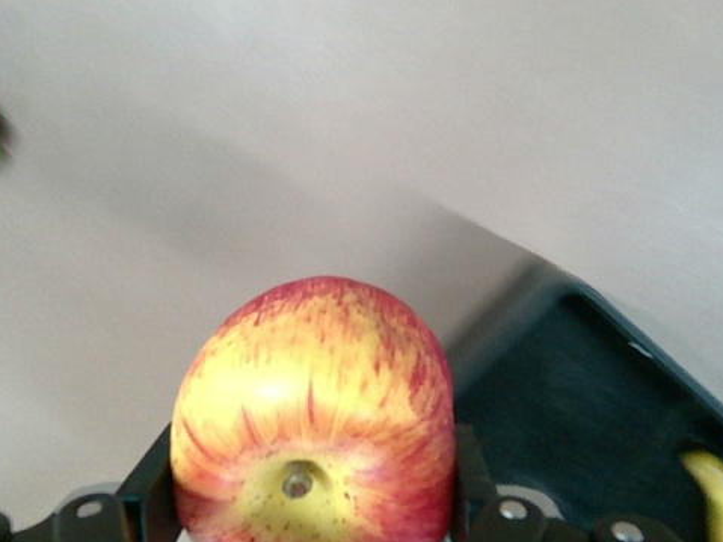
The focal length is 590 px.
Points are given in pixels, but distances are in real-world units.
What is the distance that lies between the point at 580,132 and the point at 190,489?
0.288 metres

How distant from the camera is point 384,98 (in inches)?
13.54

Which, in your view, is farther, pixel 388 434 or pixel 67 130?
pixel 67 130

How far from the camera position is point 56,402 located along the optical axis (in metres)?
0.434

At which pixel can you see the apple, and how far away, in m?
[313,441], 0.117 m

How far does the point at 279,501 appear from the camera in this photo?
0.125 metres

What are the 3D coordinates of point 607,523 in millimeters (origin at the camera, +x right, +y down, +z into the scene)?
(46, 47, 111)

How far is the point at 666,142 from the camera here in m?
0.323

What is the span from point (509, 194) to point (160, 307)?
242mm

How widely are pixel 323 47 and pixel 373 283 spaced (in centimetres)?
14.6

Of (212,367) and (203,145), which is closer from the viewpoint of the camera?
(212,367)

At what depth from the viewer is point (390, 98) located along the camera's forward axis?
1.126 ft

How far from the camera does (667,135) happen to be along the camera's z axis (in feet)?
1.056

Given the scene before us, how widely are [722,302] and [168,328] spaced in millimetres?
347

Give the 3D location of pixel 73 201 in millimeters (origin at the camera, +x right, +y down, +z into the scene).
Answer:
(-198, -48, 395)

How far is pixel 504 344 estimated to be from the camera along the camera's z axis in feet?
1.193

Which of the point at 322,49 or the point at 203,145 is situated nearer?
the point at 322,49

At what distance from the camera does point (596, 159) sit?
33.1cm
